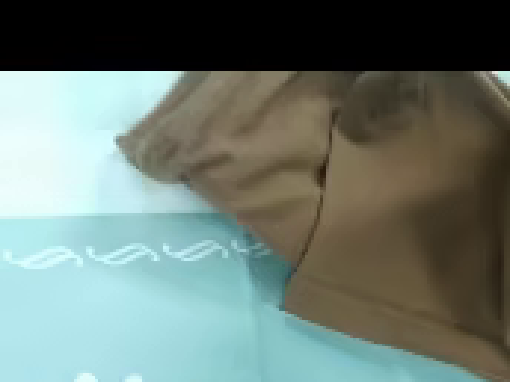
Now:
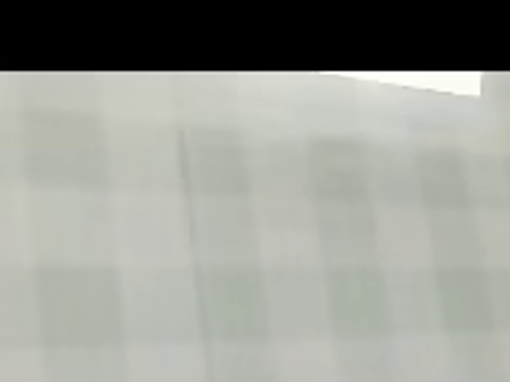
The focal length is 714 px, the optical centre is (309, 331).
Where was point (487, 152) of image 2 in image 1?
out of view
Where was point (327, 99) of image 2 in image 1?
out of view
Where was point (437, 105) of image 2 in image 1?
out of view
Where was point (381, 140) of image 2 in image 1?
out of view
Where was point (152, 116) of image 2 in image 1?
out of view
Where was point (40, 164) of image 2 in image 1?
out of view
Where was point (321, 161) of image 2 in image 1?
out of view
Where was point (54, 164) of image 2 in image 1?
out of view
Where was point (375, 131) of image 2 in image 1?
out of view
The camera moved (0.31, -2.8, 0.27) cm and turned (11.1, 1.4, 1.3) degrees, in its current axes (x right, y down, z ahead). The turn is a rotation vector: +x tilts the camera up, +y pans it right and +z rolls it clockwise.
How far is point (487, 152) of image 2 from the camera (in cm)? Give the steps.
Match in image 1: out of view, so can't triangulate
Depth by eye ~ 47.4 cm
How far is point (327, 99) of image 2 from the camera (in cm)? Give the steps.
Match in image 1: out of view, so can't triangulate
Depth by eye ~ 42.3 cm
